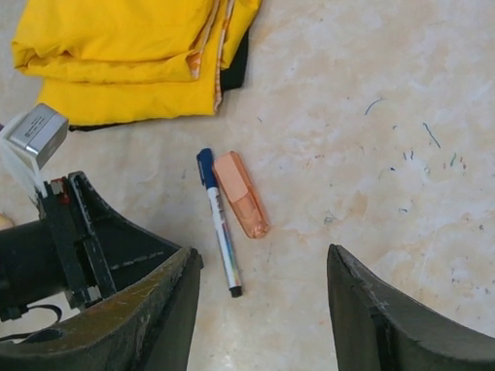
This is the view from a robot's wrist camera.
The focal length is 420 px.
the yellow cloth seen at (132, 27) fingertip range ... 38 cm
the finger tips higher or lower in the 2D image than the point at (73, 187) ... lower
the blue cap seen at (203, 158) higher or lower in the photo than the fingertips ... higher
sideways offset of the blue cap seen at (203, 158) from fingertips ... 6 cm left
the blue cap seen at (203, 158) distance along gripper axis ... 20 cm
